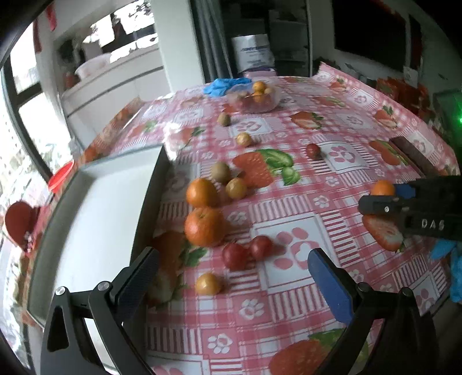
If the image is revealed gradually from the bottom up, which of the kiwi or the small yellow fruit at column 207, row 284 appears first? The small yellow fruit
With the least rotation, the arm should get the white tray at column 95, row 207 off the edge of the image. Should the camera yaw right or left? Right
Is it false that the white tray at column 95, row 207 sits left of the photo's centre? No
